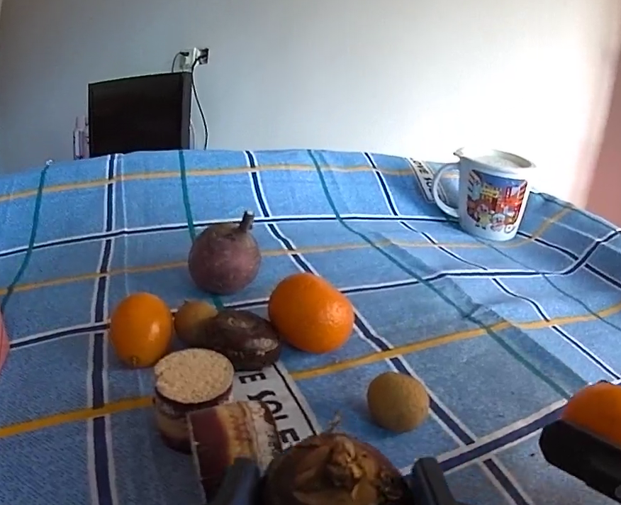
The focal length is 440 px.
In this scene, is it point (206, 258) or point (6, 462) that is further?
point (206, 258)

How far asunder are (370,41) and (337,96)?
0.223 meters

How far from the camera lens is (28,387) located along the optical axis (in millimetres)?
181

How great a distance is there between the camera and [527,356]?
241 millimetres

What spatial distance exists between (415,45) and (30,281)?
124.6 cm

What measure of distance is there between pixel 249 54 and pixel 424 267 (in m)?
1.473

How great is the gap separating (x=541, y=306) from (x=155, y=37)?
81.68 inches

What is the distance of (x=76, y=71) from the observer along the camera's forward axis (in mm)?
2269

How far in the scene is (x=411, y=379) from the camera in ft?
0.596

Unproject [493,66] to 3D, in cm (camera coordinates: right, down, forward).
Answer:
(49.9, -56.3, 108.9)

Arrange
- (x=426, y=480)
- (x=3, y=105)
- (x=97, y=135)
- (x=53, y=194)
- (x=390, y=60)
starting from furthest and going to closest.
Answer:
(x=3, y=105) → (x=97, y=135) → (x=390, y=60) → (x=53, y=194) → (x=426, y=480)

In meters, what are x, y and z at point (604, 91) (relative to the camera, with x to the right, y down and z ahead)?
(0.756, -0.491, 0.918)

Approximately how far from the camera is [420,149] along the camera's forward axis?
1.291 meters

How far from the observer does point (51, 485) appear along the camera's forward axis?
128 millimetres

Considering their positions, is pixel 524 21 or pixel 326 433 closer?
pixel 326 433

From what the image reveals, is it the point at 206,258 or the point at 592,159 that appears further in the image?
the point at 592,159

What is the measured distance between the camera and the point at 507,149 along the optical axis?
1.132 metres

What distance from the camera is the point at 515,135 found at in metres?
1.109

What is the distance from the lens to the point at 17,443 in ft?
0.478

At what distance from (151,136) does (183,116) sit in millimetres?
222

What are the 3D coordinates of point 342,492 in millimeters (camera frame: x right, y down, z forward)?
(7, 58, 94)

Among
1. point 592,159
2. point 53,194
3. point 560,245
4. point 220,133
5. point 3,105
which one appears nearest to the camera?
point 53,194

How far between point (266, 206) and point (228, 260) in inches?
7.36
